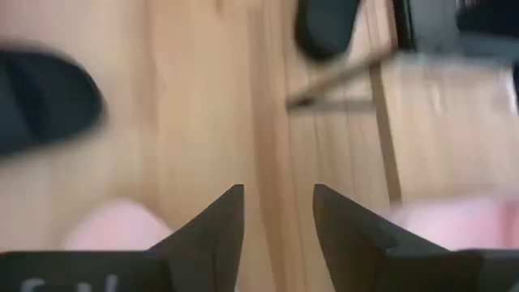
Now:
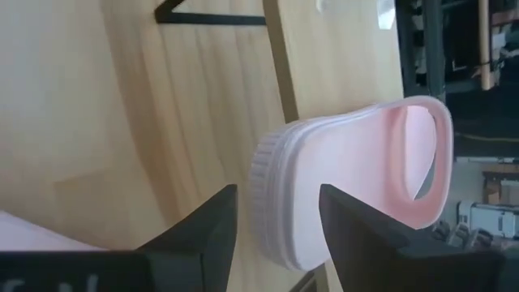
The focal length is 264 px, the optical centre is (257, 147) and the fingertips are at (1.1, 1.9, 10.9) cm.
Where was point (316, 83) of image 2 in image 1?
[422, 171]
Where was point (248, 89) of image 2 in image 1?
[354, 162]
